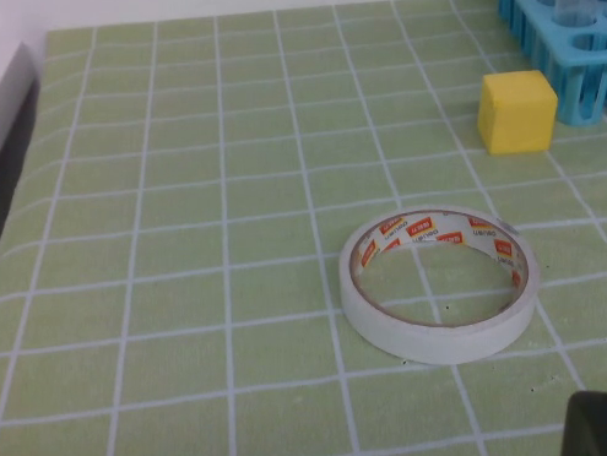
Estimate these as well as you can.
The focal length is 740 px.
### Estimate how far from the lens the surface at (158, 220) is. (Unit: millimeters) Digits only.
455

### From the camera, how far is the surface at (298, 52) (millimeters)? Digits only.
644

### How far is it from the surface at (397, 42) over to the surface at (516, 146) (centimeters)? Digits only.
20.1

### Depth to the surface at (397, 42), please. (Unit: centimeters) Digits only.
65.0

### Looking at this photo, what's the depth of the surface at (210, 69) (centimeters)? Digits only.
62.5

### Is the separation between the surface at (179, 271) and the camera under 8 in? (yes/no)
No.

